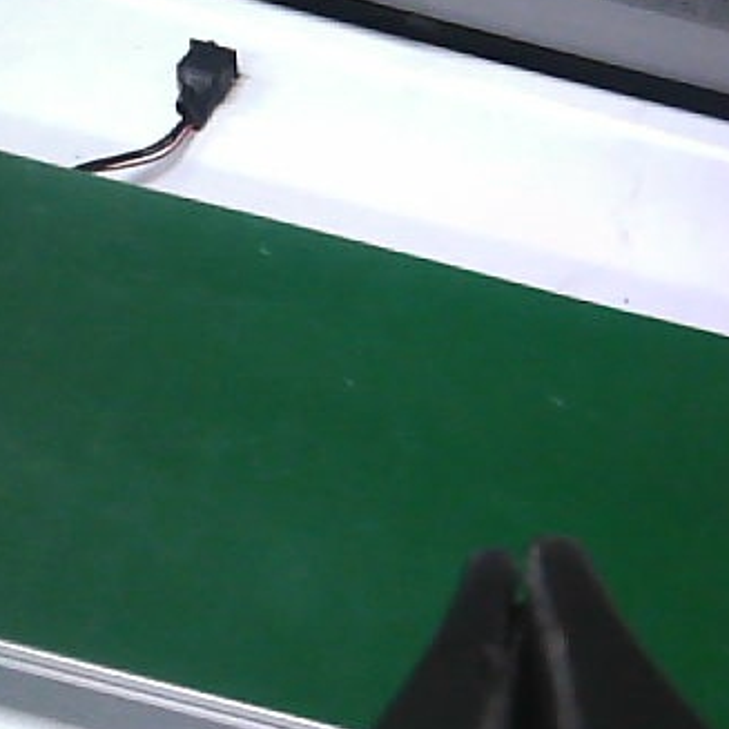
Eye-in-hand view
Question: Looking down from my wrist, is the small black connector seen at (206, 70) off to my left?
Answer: yes

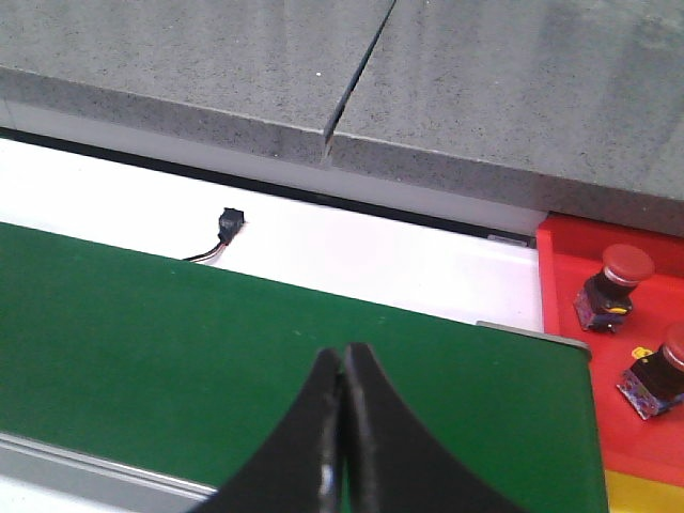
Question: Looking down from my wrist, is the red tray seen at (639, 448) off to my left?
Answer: no

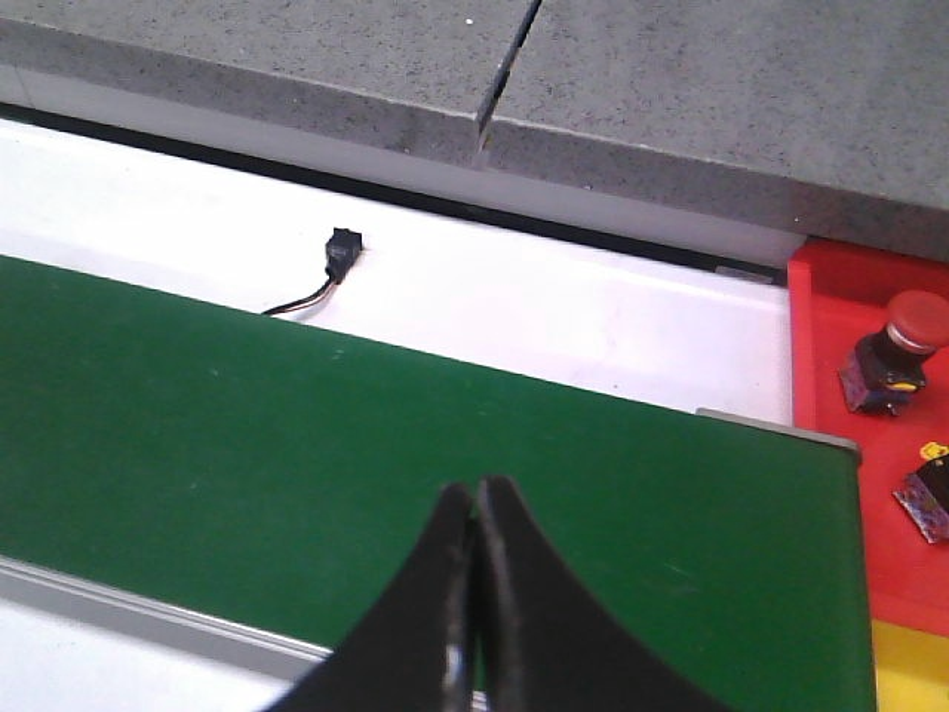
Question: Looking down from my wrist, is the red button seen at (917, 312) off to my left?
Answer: no

